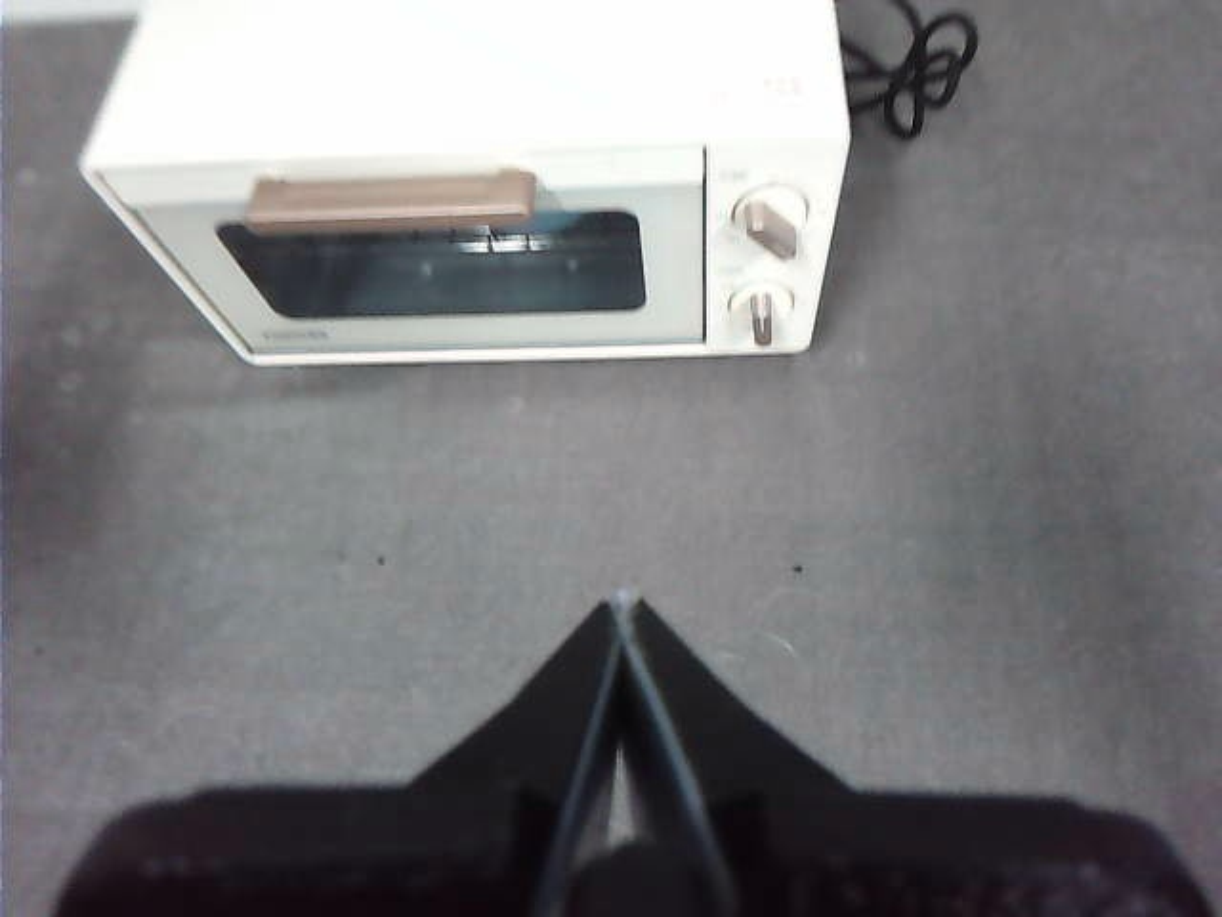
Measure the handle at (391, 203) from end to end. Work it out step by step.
Real span ≈ 13.1 cm
Endpoints: (246, 209), (532, 198)
Apparent span = sqrt((532 - 246)^2 + (209 - 198)^2) = 286 px
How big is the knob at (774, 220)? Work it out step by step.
Real span ≈ 3.3 cm
Endpoints: (736, 210), (799, 227)
Apparent span = sqrt((799 - 736)^2 + (227 - 210)^2) = 65 px
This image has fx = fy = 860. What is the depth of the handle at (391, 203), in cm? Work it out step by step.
Distance = focal length * real span / apparent span = 860 * 13.1 / 286 = 39.4 cm
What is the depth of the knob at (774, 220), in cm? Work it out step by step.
Distance = focal length * real span / apparent span = 860 * 3.3 / 65 = 43.7 cm
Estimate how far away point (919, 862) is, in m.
0.053
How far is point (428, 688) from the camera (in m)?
0.482
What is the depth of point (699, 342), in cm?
53.5
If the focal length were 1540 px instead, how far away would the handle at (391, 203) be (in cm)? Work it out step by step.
Distance = focal length * real span / apparent span = 1540 * 13.1 / 286 = 70.5 cm
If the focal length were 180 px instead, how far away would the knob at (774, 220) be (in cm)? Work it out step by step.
Distance = focal length * real span / apparent span = 180 * 3.3 / 65 = 9.1 cm
